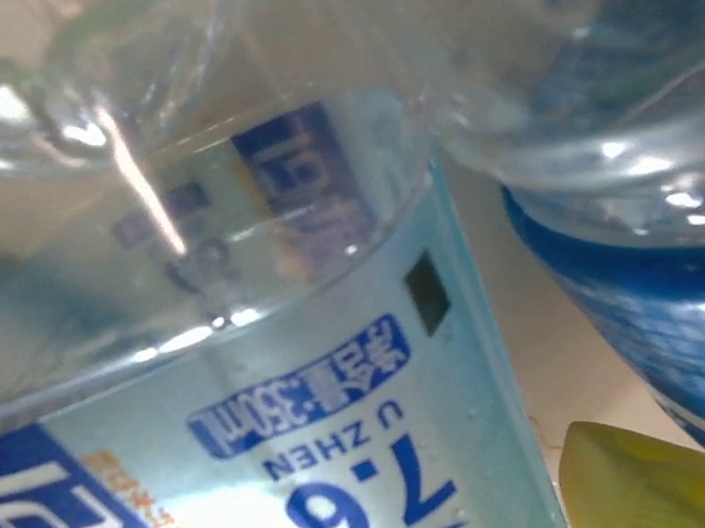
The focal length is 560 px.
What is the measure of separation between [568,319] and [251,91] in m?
0.073

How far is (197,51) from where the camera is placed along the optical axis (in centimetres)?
8.1

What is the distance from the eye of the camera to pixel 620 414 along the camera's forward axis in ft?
0.405

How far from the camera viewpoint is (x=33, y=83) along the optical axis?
3.28 inches

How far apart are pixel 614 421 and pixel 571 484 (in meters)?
0.041

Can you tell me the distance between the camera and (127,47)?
8.1 cm

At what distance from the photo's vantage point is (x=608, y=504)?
79mm

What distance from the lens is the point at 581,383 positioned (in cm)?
11.8

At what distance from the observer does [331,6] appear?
79 millimetres

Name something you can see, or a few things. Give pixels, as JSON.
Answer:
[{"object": "clear bottle", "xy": [242, 376]}]

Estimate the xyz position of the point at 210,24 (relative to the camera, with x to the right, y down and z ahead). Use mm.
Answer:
(-21, -35, 80)

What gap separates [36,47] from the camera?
8.1 centimetres

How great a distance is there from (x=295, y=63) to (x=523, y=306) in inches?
2.41

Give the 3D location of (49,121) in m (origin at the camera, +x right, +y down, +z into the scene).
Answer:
(-0.048, -0.023, 0.086)

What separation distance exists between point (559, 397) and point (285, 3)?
0.307ft
